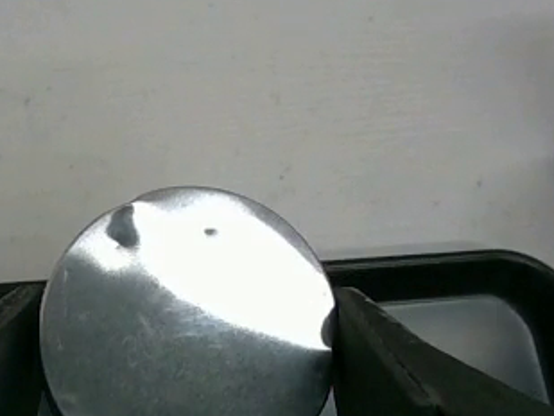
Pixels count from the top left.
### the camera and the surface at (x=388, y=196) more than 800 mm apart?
nope

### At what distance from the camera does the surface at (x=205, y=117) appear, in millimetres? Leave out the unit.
360

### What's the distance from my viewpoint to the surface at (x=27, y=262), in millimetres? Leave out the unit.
315

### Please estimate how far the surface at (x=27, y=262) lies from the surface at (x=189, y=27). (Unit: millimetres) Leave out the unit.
154

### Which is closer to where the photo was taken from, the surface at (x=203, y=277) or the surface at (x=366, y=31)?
surface at (x=203, y=277)

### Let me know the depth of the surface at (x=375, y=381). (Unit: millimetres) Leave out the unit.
107

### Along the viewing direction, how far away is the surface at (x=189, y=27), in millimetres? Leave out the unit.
379

